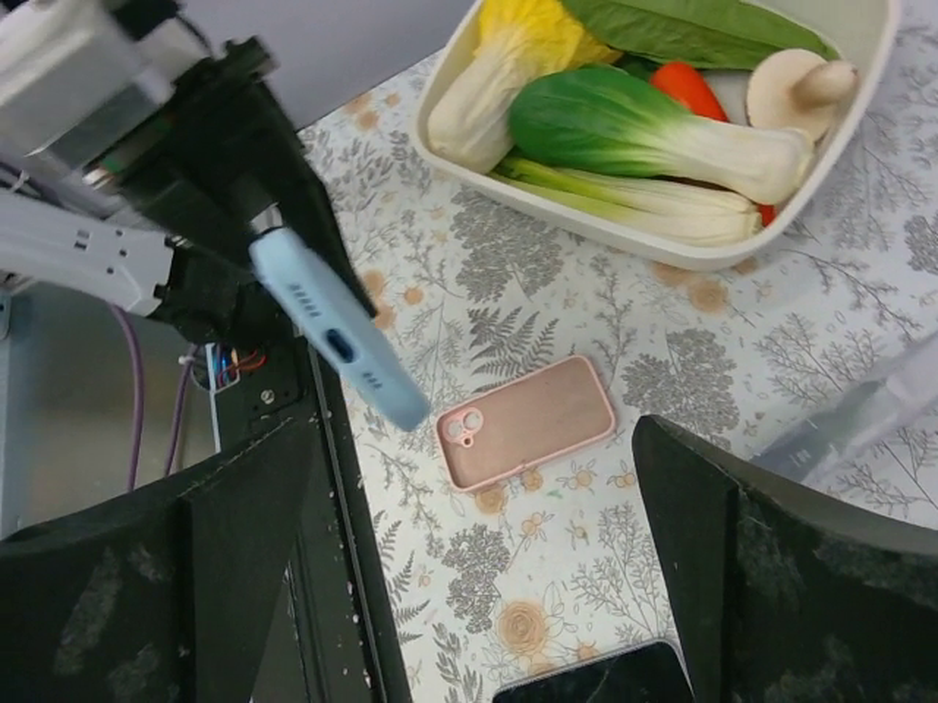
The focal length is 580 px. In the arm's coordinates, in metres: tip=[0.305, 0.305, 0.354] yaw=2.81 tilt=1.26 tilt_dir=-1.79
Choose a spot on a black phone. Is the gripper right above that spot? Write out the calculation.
Black phone: at (647, 672)
Spot straight below the gripper: (616, 528)
Offset right in the image ≈ 0.013 m
Offset up in the image ≈ -0.101 m
Image right, in the arm's axes = (cos(yaw), sin(yaw)) = (cos(2.81), sin(2.81)) = (-0.946, 0.326)
Image up, in the arm's axes = (-sin(yaw), cos(yaw)) = (-0.326, -0.946)
Move = offset right × image right + offset up × image up = 0.013 × (-0.946, 0.326) + (-0.101) × (-0.326, -0.946) = (0.021, 0.100) m
Target = tip + move = (0.305, 0.305) + (0.021, 0.100) = (0.326, 0.405) m
Distance to move = √(0.021² + 0.100²) = 0.102 m
Lined up (within 0.02 m)? 0.102 ≥ 0.02, so no
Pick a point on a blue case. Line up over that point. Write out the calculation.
Blue case: at (308, 289)
Spot straight below the gripper: (616, 528)
Offset right in the image ≈ -0.043 m
Offset up in the image ≈ 0.042 m
Image right, in the arm's axes = (cos(yaw), sin(yaw)) = (cos(2.81), sin(2.81)) = (-0.946, 0.326)
Image up, in the arm's axes = (-sin(yaw), cos(yaw)) = (-0.326, -0.946)
Move = offset right × image right + offset up × image up = -0.043 × (-0.946, 0.326) + 0.042 × (-0.326, -0.946) = (0.027, -0.054) m
Target = tip + move = (0.305, 0.305) + (0.027, -0.054) = (0.332, 0.251) m
Distance to move = √(0.027² + (-0.054)²) = 0.060 m
Lined up before the move (within 0.02 m)? 0.060 ≥ 0.02, so no
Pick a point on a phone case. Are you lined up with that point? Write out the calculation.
Phone case: at (548, 413)
Spot straight below the gripper: (616, 528)
Offset right in the image ≈ -0.048 m
Offset up in the image ≈ 0.096 m
Image right, in the arm's axes = (cos(yaw), sin(yaw)) = (cos(2.81), sin(2.81)) = (-0.946, 0.326)
Image up, in the arm's axes = (-sin(yaw), cos(yaw)) = (-0.326, -0.946)
Move = offset right × image right + offset up × image up = -0.048 × (-0.946, 0.326) + 0.096 × (-0.326, -0.946) = (0.014, -0.106) m
Target = tip + move = (0.305, 0.305) + (0.014, -0.106) = (0.319, 0.199) m
Distance to move = √(0.014² + (-0.106)²) = 0.107 m
Lined up (within 0.02 m)? 0.107 ≥ 0.02, so no
